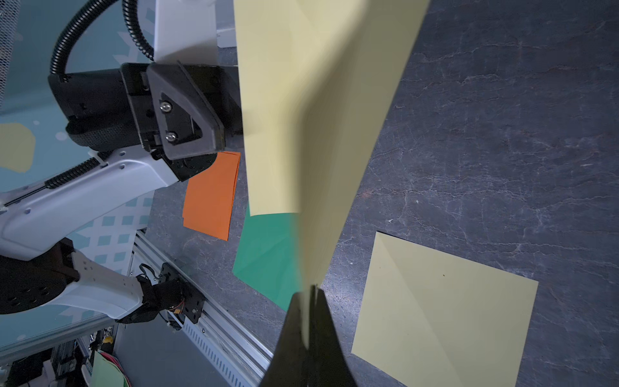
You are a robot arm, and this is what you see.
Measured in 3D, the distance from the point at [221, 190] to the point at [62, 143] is 432 mm.
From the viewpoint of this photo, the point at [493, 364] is 272 mm away.
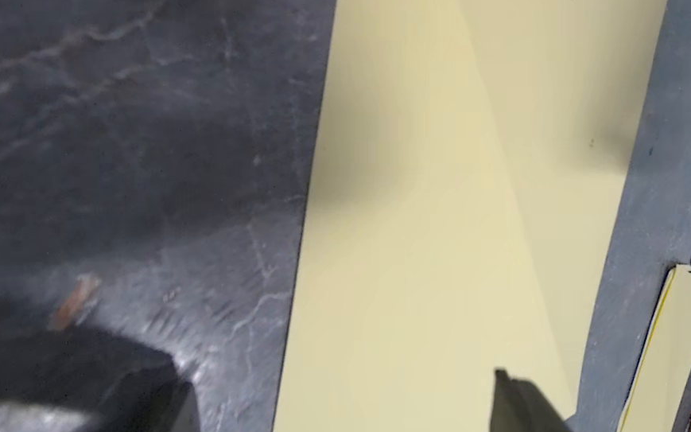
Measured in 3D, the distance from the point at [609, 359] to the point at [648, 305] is 55 mm.
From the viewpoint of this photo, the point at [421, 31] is 114 mm away.
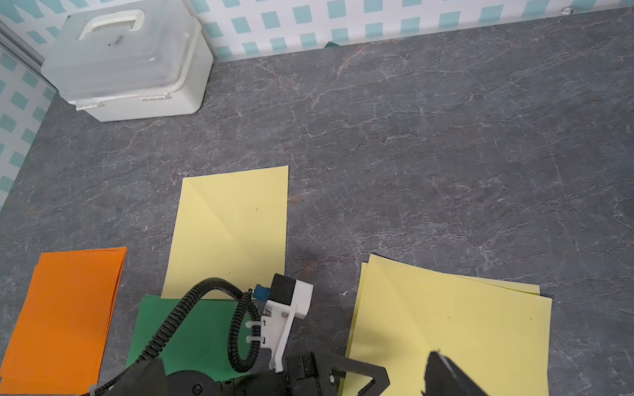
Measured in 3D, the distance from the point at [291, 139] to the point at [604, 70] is 430 mm.
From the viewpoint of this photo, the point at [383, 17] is 562 mm away.
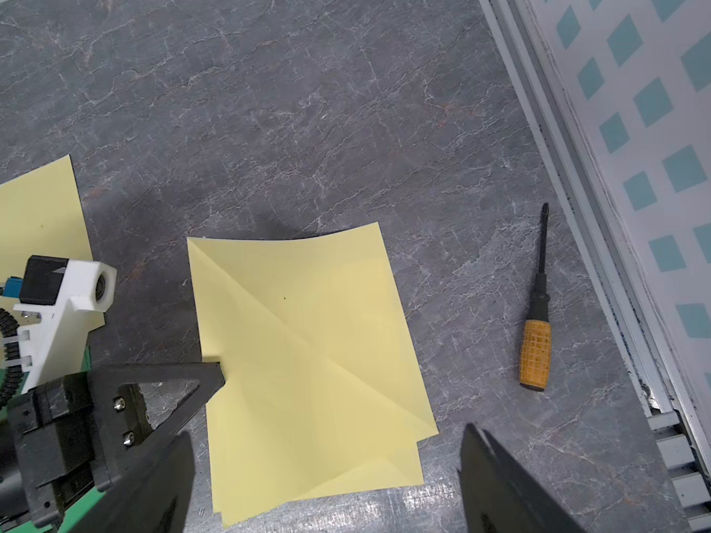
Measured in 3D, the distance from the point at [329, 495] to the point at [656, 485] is 276 mm.
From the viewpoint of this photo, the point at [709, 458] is 350 mm away.
